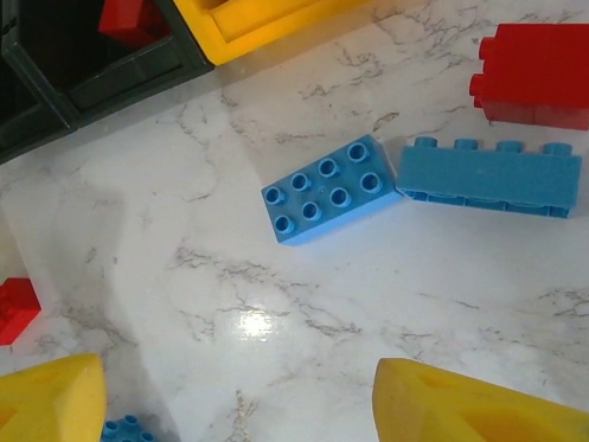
Prompt: Imagine arms parked at each side of the frame. Which arm, left or right, would need to stretch less to reach the red lego located at [541, 78]?
Response: Right.

Prompt: If this picture were rotated 90 degrees counterclockwise, which of the long blue lego located at [510, 179] or the red lego located at [541, 78] would be further left?
Response: The red lego.

